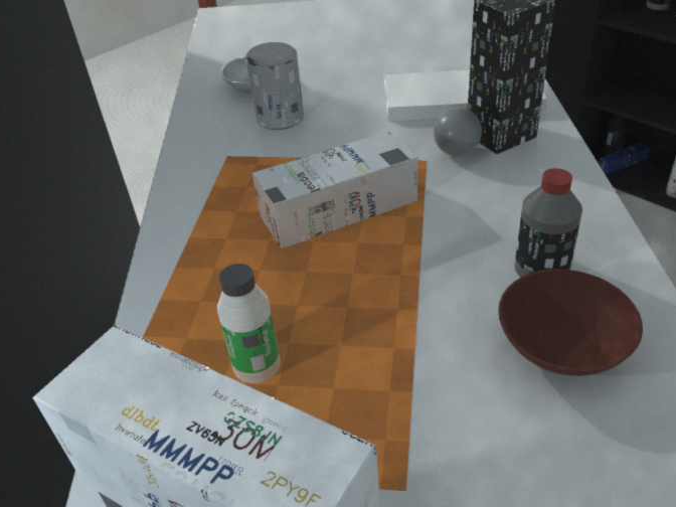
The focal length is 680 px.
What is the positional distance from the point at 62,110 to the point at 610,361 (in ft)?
3.76

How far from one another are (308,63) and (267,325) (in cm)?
69.5

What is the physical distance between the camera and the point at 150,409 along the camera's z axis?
0.36 meters

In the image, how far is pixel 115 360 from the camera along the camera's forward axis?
38.4 cm

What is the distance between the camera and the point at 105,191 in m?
1.56

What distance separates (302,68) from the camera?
118.7 centimetres

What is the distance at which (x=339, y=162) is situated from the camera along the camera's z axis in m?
0.83

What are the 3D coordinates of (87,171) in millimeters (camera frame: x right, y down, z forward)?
(-527, -173, 1461)

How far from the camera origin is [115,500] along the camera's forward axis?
1.348 ft

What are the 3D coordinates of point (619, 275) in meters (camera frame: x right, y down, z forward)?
(0.316, 0.024, 0.746)

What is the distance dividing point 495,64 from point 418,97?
0.597 ft

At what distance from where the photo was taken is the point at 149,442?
1.120 ft

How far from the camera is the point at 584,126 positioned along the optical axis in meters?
2.17

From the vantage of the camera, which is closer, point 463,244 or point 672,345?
point 672,345

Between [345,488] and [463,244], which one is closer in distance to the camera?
[345,488]

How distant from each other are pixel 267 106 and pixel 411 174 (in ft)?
0.92

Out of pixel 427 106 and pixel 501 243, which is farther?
pixel 427 106
